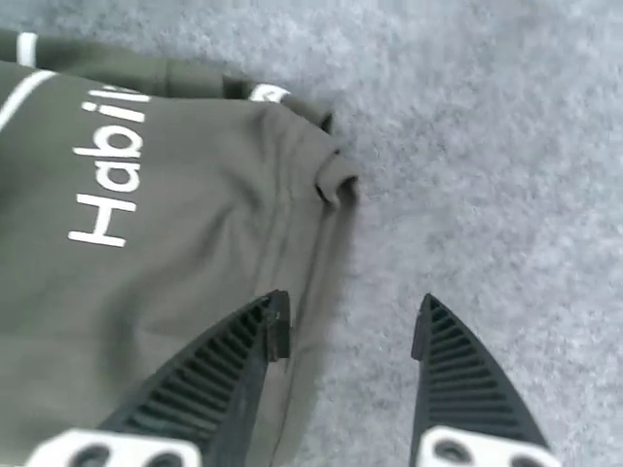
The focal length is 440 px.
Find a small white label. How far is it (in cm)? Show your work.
Position in the image: (268, 94)
Opposite edges: (251, 92), (289, 94)
Size in the image = √((289 - 251)² + (94 - 92)²) = 38 px
True size ≈ 1.5 cm
Distance from the camera = focal length · true size / size in the image = 440 · 1.5 / 38 = 17.4 cm
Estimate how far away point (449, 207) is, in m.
0.188
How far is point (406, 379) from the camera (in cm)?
20.0
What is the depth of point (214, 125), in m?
0.160
